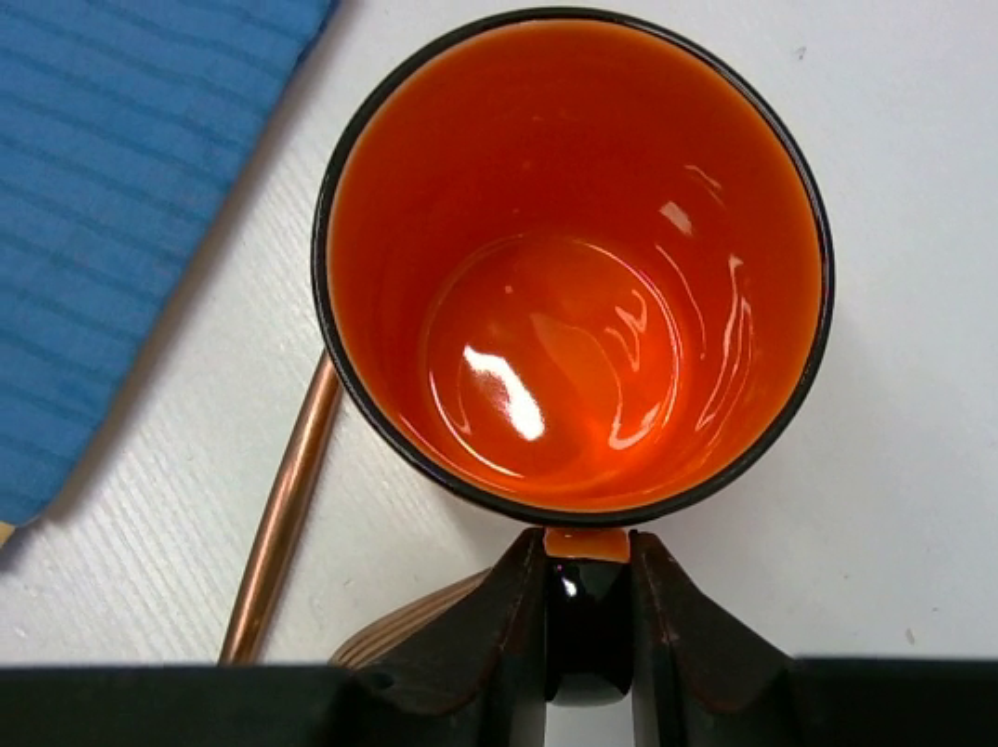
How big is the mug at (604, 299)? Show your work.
Physical size ~ 8.6 cm
Opposite edges: (384, 79), (759, 454)
Size in pixels = sqrt((759 - 384)**2 + (454 - 79)**2) = 530 px
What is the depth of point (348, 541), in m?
0.191
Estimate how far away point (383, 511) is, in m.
0.193
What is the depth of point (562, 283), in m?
0.177
